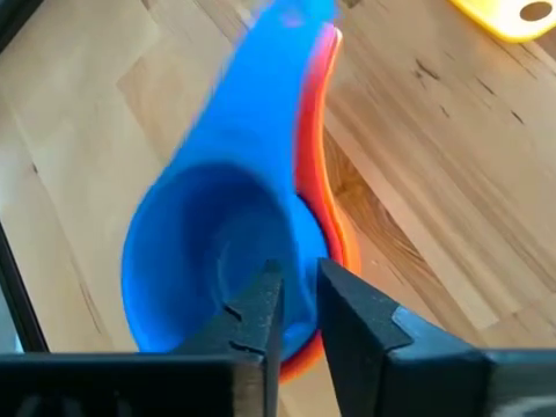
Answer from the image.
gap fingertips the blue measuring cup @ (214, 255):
0.040 meters.
